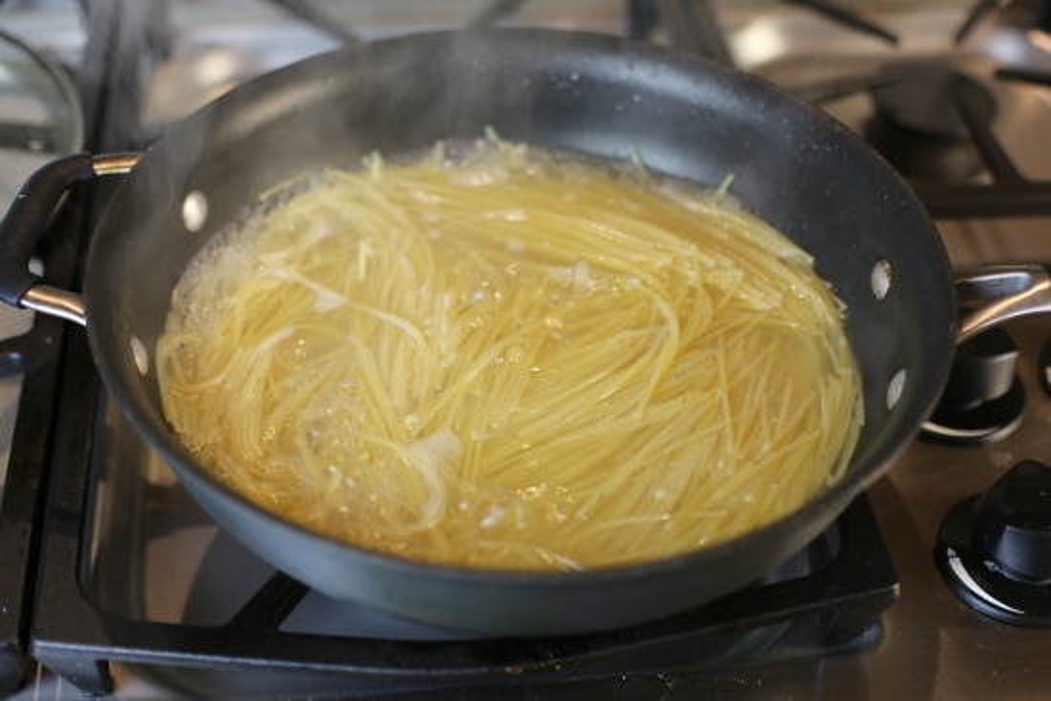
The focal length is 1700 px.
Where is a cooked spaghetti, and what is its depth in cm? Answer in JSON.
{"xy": [513, 363], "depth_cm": 62.2}
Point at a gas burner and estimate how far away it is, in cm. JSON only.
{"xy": [927, 123], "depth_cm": 74.0}
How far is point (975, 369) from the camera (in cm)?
61.8
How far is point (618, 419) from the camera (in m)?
0.61
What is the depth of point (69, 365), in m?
0.62
